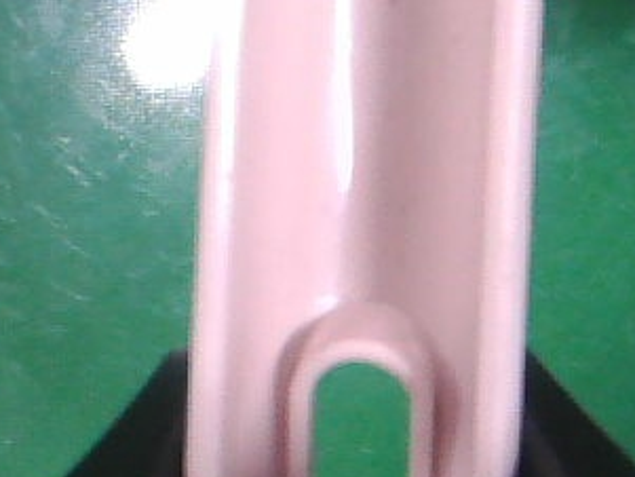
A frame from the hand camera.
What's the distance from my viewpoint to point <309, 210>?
Close to 4.4 inches.

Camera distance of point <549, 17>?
Maybe 7.7 inches.

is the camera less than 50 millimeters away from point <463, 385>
no

